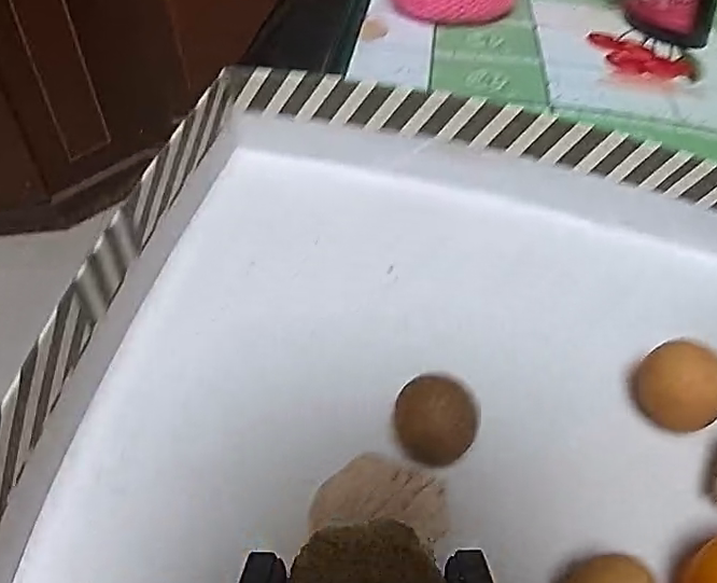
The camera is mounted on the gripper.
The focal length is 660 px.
| point (445, 129) farther than point (245, 396) by | 4.6 cm. |
| measured distance point (445, 129) to point (111, 103) | 130.4 cm. |
| closer to camera (point (243, 112) vs point (111, 103)) | Point (243, 112). |
| depth of point (54, 271) | 133.3 cm. |
| point (664, 499)/point (69, 93) closer to camera | Point (664, 499). |
| Euclidean distance point (664, 499) to point (54, 271) | 139.0 cm. |
